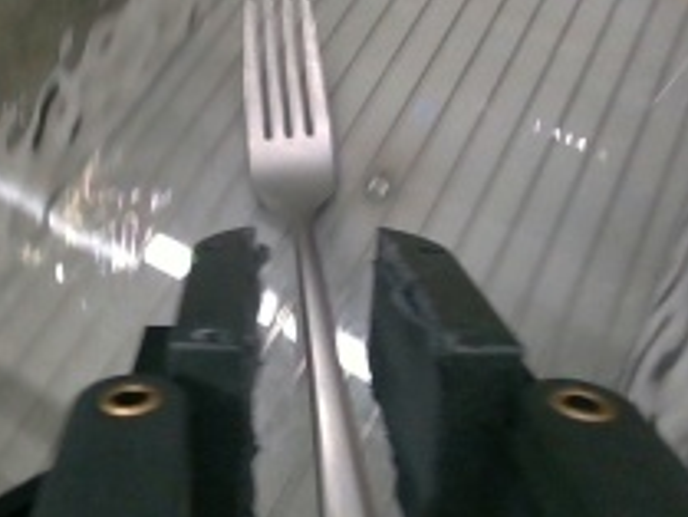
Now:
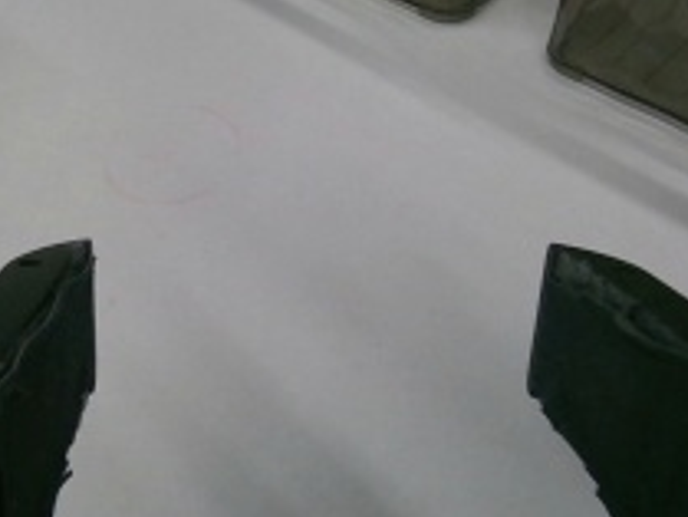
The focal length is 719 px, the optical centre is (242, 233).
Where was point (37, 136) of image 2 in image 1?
out of view
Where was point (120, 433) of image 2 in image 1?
out of view
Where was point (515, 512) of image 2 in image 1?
out of view
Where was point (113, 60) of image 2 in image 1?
out of view
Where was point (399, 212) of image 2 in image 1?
out of view
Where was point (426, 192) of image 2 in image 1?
out of view
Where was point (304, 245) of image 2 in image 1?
out of view
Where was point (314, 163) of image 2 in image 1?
out of view
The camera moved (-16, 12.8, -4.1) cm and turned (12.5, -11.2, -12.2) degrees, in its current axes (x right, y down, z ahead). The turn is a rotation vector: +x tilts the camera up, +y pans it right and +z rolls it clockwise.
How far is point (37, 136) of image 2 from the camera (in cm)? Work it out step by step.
In image 1: out of view, so can't triangulate
Depth by eye: about 21.4 cm
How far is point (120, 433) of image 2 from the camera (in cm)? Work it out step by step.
In image 1: out of view, so can't triangulate
Depth by eye: about 15.2 cm
